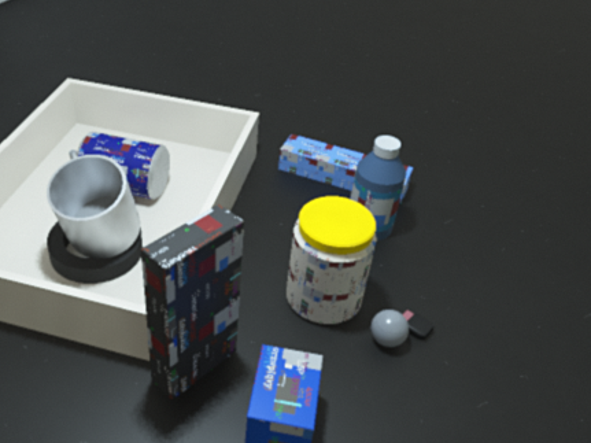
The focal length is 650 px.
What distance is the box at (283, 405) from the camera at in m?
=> The depth of the box at (283, 405) is 0.579 m.
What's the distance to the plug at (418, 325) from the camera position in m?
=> The depth of the plug at (418, 325) is 0.734 m.
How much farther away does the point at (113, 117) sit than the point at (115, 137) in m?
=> The depth gap between the point at (115, 137) and the farther point at (113, 117) is 0.127 m.
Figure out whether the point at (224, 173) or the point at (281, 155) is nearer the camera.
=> Comparing how far the point at (281, 155) and the point at (224, 173) are from the camera, the nearer is the point at (224, 173).
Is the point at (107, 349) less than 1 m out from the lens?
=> Yes
